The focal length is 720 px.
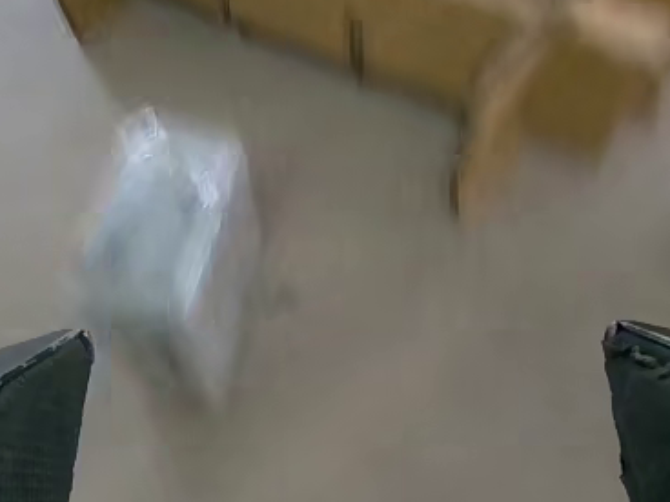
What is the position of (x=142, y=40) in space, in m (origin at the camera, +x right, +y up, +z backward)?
(-0.061, 0.066, -0.227)

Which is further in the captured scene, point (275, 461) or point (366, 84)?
point (366, 84)

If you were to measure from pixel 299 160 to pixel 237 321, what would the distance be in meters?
0.051

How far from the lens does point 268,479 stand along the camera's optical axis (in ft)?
0.473

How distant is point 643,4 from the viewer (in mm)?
186

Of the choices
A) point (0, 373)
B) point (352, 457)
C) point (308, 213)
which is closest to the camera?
point (0, 373)

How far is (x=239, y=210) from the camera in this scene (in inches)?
6.06

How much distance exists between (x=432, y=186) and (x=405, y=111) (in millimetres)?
27

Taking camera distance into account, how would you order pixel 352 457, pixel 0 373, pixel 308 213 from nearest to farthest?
pixel 0 373, pixel 352 457, pixel 308 213

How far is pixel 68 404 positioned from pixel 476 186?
11.7 centimetres

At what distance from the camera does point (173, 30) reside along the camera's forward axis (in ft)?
0.751

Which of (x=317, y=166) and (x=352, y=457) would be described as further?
(x=317, y=166)

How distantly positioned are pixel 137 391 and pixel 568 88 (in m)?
0.118

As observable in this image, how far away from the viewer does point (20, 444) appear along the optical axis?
0.240 feet

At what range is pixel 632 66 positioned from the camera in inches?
6.20

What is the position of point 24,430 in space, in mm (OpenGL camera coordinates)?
(-34, -19, -75)

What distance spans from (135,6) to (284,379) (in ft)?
0.466

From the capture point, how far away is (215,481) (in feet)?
0.474

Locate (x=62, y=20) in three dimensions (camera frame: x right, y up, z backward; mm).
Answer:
(-91, 77, -238)

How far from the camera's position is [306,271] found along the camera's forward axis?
0.174 meters

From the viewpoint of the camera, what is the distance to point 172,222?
0.458 ft
